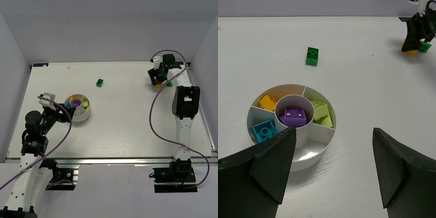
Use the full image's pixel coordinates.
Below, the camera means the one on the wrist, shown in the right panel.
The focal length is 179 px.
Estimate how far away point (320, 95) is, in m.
0.343
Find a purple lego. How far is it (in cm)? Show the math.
Pixel: (294, 116)
Endpoints: (284, 117), (305, 118)
Apparent size = √((305 - 284)² + (118 - 117)²) = 21 px
Physical size ≈ 3.2 cm
Distance = focal length · physical size / apparent size = 179 · 3.2 / 21 = 27.3 cm
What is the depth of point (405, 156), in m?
0.084
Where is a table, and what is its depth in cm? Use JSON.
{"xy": [352, 91], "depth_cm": 49.4}
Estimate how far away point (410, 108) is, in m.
0.517
